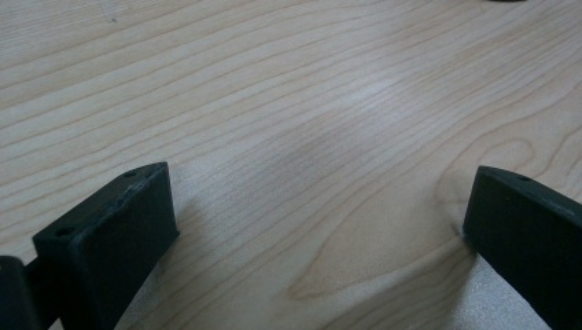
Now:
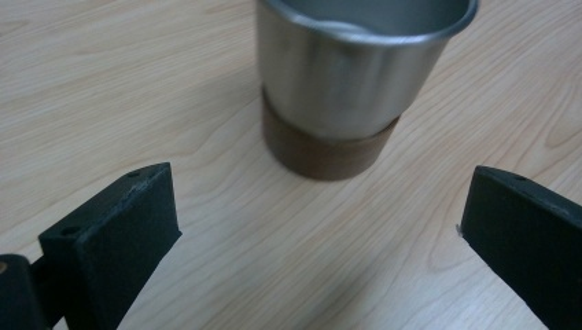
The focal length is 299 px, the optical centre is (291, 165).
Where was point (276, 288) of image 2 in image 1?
[444, 78]
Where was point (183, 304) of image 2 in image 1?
[353, 76]
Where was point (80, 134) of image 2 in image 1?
out of view
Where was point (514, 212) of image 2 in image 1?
on the gripper
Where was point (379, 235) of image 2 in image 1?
[554, 52]
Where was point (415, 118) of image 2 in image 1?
out of view
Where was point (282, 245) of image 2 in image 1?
[447, 46]
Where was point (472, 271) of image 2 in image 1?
out of view
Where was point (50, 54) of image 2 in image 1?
out of view
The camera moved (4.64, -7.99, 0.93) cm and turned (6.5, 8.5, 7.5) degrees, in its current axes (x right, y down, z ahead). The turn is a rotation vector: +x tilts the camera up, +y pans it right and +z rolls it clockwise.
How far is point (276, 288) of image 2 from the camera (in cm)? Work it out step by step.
Same point in image 1: (444, 78)
Lens distortion: small
Corrected for the turn = (444, 78) rotated by (-6.5, -8.5, -7.5) degrees = (379, 103)
Parallax in y = 103 − 288 = -185 px
Pixels from centre = 103 − 165 = -62 px
Depth = (focal length × move down − pixels from centre × move ahead) ÷ parallax = (299 × (-7.99) − (-62) × 0.93) ÷ (-185) = (-2389.01 − (-57.66)) ÷ (-185) = -2331.35 ÷ (-185) = 12.6 cm
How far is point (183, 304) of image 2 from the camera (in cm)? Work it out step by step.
Same point in image 1: (353, 76)
Lens distortion: small
Corrected for the turn = (353, 76) rotated by (-6.5, -8.5, -7.5) degrees = (297, 109)
Parallax in y = 109 − 304 = -195 px
Pixels from centre = 109 − 165 = -56 px
Depth = (focal length × move down − pixels from centre × move ahead) ÷ parallax = (299 × (-7.99) − (-56) × 0.93) ÷ (-195) = (-2389.01 − (-52.08)) ÷ (-195) = -2336.93 ÷ (-195) = 12.0 cm
